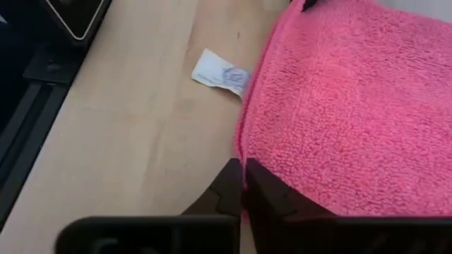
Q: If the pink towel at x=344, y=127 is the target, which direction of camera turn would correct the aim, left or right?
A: right
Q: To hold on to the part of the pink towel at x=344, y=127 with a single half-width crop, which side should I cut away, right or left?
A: left
